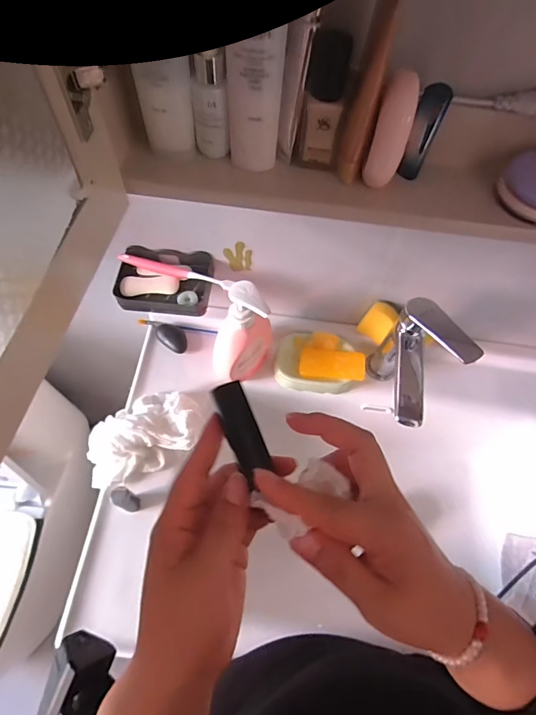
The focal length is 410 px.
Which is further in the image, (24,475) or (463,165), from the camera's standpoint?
(24,475)

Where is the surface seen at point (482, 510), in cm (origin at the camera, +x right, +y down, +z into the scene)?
(38.0, 27.0, 72.3)

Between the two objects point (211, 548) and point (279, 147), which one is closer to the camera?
point (211, 548)

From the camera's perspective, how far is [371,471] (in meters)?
0.255

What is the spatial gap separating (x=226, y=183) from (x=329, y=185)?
0.104 m

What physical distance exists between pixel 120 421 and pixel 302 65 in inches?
19.12

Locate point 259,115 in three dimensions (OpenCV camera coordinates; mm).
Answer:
(-7, -203, 343)

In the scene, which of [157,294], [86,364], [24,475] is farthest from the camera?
[86,364]

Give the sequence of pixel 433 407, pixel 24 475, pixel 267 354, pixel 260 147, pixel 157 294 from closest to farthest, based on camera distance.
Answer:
pixel 260 147, pixel 157 294, pixel 267 354, pixel 433 407, pixel 24 475

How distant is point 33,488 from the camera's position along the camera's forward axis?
926mm

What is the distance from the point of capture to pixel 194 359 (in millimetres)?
674

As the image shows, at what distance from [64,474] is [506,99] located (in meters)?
1.096

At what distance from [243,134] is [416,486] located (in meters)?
0.683

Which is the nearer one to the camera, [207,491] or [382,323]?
[207,491]

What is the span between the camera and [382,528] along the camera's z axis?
241mm

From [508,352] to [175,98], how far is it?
652mm

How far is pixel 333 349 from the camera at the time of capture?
26.50 inches

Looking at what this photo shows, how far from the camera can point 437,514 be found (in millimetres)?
756

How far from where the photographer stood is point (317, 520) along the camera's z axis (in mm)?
235

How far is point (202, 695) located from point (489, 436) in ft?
2.179

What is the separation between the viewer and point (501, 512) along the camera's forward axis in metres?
0.705

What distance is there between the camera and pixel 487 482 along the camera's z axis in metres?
0.726

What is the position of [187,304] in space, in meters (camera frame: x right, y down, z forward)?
(-0.114, -0.076, 0.581)
